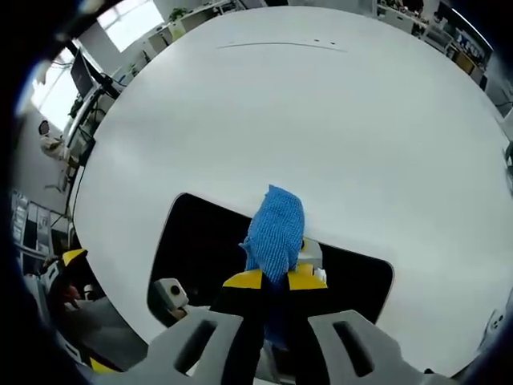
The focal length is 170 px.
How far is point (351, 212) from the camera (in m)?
0.132
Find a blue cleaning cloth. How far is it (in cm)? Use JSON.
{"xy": [271, 245], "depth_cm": 10.2}
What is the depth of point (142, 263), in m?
0.152
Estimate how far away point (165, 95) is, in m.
0.247
